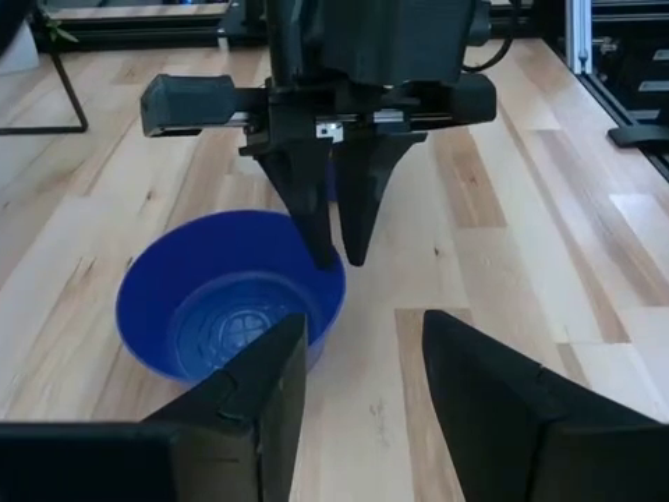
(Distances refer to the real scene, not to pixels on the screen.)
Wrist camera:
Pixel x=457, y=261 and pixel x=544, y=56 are 15.3 inches apart.
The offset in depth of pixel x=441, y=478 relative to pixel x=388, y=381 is -1.4 inches.
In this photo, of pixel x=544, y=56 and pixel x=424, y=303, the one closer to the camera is pixel x=424, y=303.
